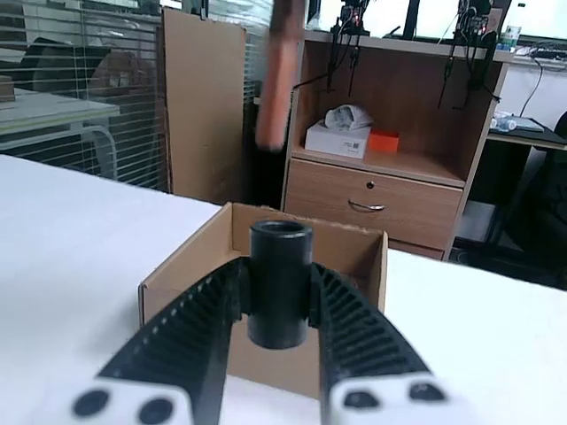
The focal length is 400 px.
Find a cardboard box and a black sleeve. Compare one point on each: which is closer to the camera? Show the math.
Cardboard box: pixel (182, 271), depth ~ 28.1 cm
Black sleeve: pixel (279, 286), depth ~ 11.9 cm
Depths: 11.9 < 28.1
Closer to the camera: black sleeve
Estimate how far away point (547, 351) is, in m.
0.29
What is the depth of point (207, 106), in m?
1.01
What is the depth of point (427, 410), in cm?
6.9
